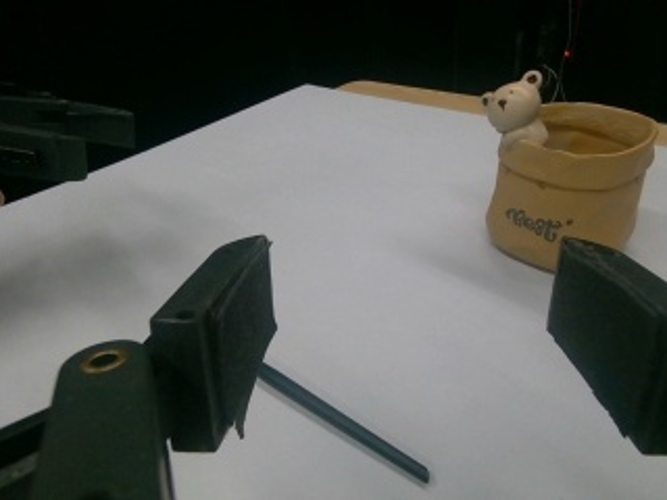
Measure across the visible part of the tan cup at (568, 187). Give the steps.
Actual size ≈ 9.9 cm
Edge pixels: (546, 267), (592, 104)
Size in pixels = √((592 - 546)² + (267 - 104)²) = 169 px
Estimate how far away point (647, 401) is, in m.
0.07
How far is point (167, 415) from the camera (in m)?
0.07
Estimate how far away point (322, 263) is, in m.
0.30
